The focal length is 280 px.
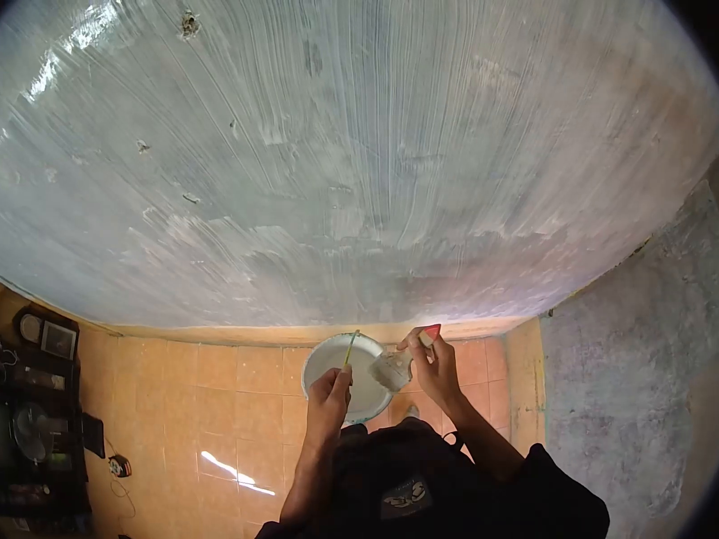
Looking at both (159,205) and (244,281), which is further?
(244,281)

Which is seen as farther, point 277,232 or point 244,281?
point 244,281

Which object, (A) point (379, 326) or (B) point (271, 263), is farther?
(A) point (379, 326)

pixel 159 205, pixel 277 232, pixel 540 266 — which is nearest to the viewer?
pixel 159 205

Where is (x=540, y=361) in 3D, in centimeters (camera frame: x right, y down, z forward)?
(92.0, 44.9, 111.2)

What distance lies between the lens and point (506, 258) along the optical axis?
24.29 inches

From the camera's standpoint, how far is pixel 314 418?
1.173 ft

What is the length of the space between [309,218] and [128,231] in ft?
1.287

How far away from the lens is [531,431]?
1.086 m

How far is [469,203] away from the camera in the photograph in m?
0.423

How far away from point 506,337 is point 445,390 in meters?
1.353

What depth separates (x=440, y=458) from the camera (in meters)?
0.459

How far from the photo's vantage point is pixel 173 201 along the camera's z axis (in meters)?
0.368

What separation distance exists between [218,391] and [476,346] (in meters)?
1.574

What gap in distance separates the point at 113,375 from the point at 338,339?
6.806ft

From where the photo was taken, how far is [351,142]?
1.019 feet

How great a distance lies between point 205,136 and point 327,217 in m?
0.239

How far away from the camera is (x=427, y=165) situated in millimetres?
347

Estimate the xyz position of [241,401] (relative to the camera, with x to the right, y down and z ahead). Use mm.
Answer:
(-665, 757, 1346)

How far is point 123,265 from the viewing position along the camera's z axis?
22.02 inches

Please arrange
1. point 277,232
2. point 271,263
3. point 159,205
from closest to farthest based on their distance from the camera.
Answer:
point 159,205
point 277,232
point 271,263

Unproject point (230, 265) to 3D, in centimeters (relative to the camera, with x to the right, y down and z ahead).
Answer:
(-29.7, -1.1, 59.3)

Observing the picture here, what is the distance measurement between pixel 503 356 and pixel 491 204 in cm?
137.4
